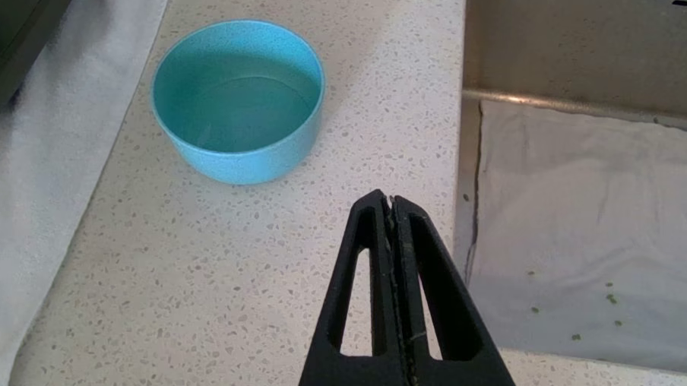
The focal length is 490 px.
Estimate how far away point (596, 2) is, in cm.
49.7
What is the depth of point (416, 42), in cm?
39.9
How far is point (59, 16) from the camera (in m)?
0.347
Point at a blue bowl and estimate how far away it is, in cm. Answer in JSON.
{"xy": [237, 86], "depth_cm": 35.1}
